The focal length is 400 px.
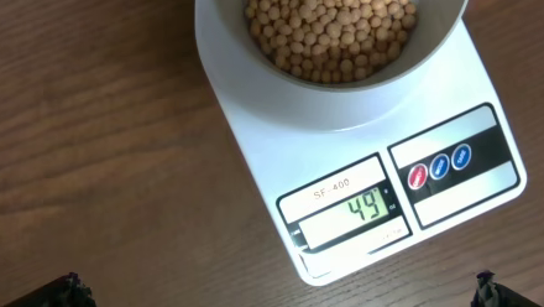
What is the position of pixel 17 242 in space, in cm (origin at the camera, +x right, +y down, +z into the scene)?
(-16.7, 5.8, 26.7)

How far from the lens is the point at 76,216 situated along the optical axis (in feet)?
0.871

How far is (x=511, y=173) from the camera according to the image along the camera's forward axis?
238mm

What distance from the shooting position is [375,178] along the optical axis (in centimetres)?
23.8

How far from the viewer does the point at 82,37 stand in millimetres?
270

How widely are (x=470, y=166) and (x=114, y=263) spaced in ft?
0.764

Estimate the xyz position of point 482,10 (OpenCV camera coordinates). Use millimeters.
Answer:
(138, -93, 258)

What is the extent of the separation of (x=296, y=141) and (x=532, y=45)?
6.64 inches

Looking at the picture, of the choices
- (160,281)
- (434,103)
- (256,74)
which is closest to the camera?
(256,74)

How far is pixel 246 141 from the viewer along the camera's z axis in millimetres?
239

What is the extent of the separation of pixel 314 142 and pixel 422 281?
0.378 ft

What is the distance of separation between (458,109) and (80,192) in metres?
0.243

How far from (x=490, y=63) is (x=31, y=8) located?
0.305 meters

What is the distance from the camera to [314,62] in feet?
0.700

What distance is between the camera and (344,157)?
0.778 feet

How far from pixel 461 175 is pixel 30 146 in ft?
0.907

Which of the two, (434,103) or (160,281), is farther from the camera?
(160,281)

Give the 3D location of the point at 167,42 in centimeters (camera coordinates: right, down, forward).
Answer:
(-6.8, -7.2, 26.7)

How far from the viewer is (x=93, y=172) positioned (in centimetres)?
26.6

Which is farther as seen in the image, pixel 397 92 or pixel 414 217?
pixel 414 217

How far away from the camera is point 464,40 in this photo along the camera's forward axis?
0.236 m

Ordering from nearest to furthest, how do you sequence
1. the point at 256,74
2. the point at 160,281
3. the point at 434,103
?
the point at 256,74 → the point at 434,103 → the point at 160,281

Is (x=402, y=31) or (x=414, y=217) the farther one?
(x=414, y=217)
